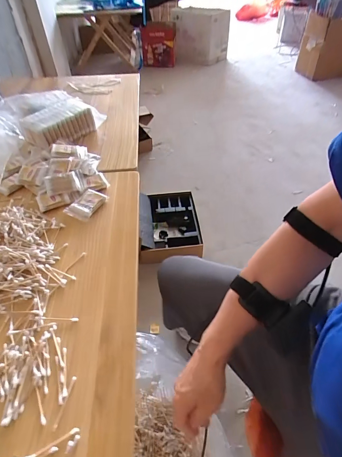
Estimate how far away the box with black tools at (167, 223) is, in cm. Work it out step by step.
Opposite edges: (159, 194), (159, 263)
Physical span ≈ 31.2 cm
Span in the image = 263 - 194 = 69 px
Focal length ≈ 290 px
Distance from the camera = focal length · physical span / span in the image = 290 · 31.2 / 69 = 131.1 cm
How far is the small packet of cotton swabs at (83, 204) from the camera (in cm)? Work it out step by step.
Opposite edges: (72, 216), (101, 193)
Physical span ≈ 9.2 cm
Span in the image = √((101 - 72)² + (216 - 193)²) = 37 px
Distance from the camera = focal length · physical span / span in the image = 290 · 9.2 / 37 = 72.1 cm
